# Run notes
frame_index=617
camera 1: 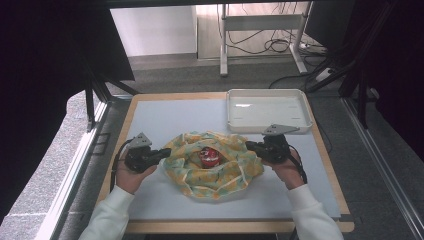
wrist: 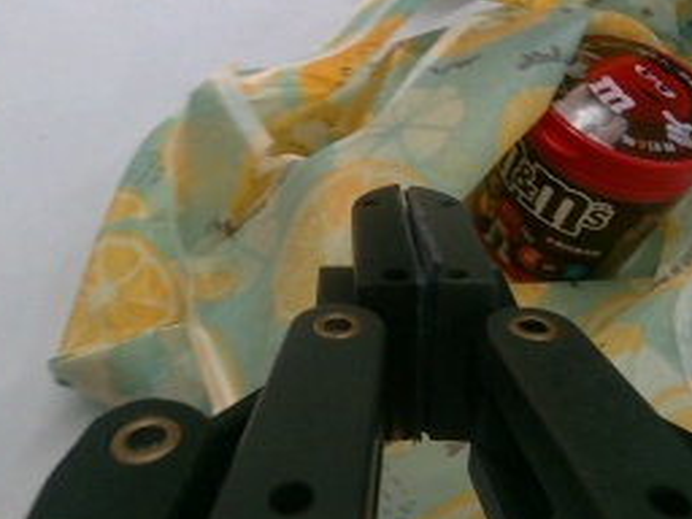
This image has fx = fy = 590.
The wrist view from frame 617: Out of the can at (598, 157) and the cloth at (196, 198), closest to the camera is the can.
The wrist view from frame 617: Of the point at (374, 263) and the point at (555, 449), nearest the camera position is the point at (555, 449).
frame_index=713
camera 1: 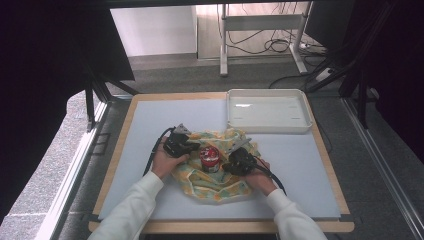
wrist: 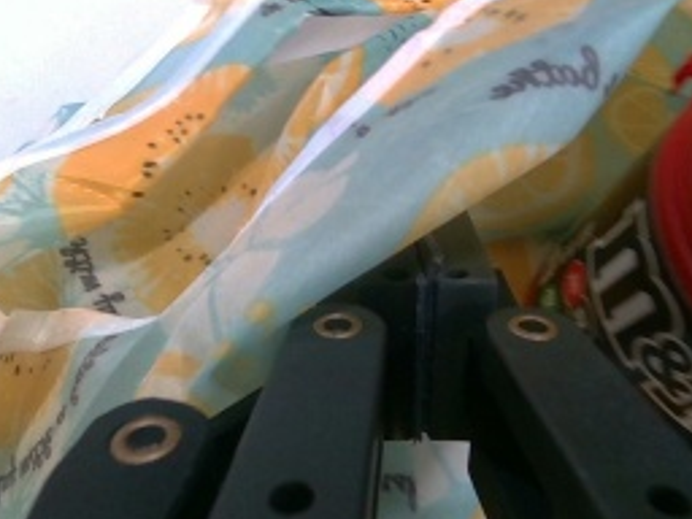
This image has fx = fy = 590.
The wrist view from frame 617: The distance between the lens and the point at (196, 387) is 175 mm.
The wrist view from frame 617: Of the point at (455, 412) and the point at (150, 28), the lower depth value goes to the point at (455, 412).
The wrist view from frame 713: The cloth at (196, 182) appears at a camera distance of 119 mm.
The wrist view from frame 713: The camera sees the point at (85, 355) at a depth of 90 mm.
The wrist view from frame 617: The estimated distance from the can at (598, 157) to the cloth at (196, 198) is 128 mm.
